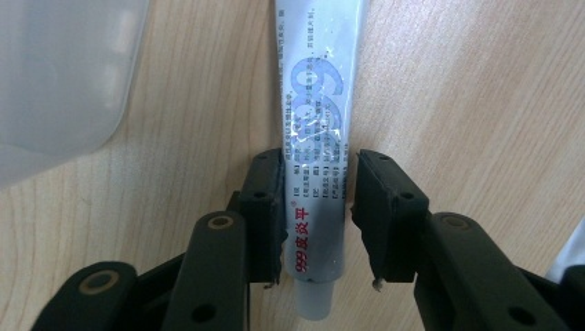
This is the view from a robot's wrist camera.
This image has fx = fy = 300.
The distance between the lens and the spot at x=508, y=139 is 0.109 m.
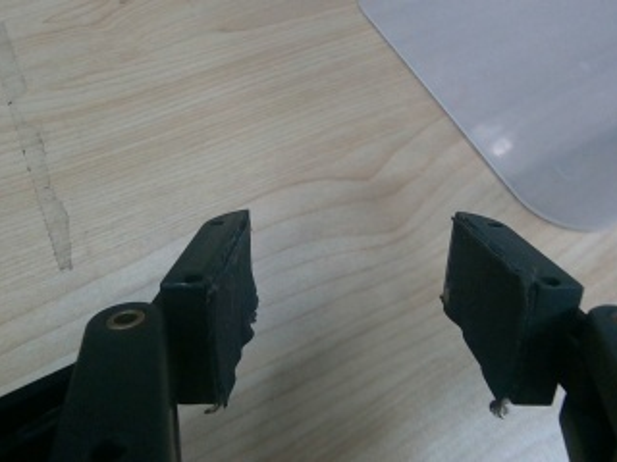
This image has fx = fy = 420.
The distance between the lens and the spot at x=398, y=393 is 0.137 m.
